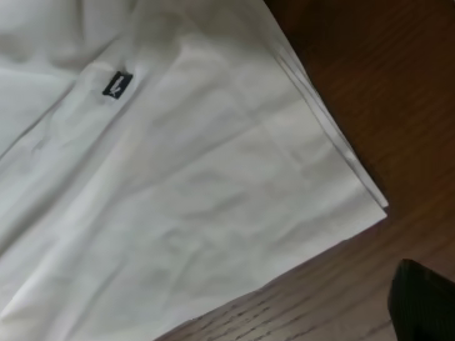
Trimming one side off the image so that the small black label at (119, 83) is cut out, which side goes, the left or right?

Left.

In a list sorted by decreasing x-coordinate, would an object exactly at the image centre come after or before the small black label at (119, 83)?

Before.

